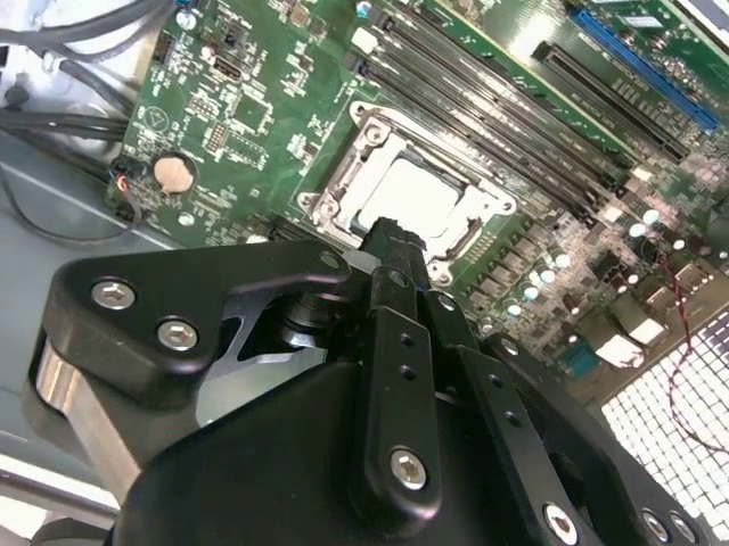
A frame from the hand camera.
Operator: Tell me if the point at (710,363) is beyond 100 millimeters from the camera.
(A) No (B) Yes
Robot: (B)
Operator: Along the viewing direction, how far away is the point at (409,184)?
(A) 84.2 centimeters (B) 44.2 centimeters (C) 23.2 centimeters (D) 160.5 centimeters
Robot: (C)
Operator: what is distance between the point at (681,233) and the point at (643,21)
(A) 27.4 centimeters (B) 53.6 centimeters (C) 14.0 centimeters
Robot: (C)
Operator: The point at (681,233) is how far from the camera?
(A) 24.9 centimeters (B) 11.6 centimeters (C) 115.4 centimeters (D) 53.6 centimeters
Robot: (A)
